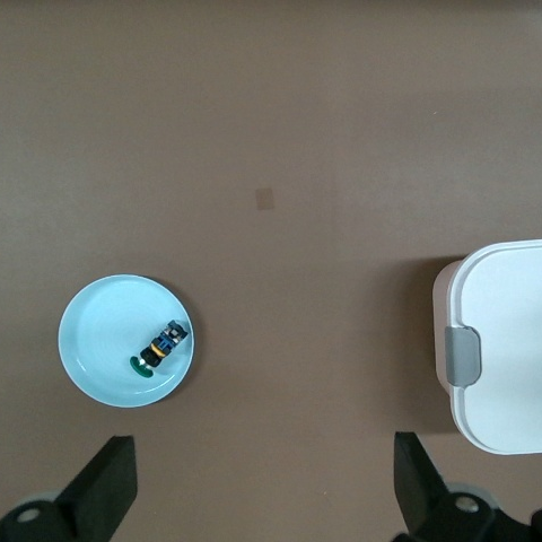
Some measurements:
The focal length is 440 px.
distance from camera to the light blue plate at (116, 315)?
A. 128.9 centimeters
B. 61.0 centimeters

B.

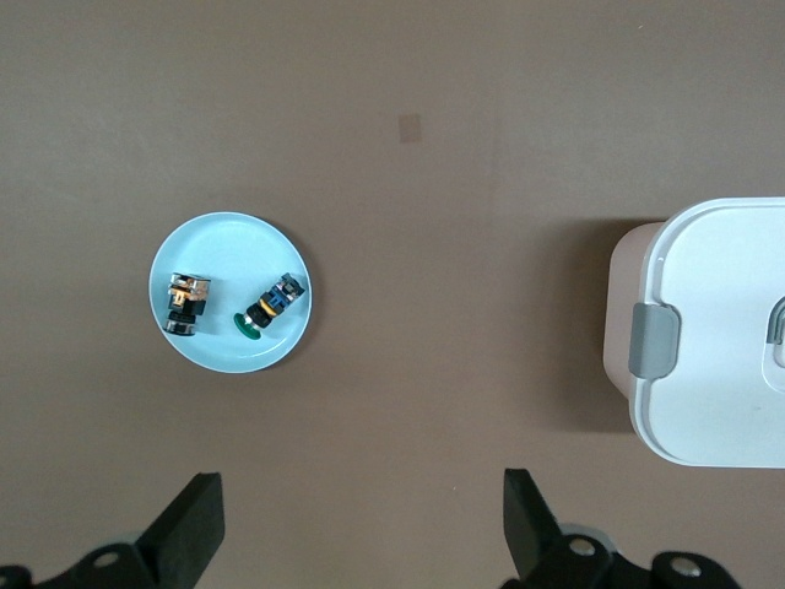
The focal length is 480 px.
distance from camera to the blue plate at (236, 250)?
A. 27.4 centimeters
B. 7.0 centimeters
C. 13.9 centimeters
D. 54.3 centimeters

D.

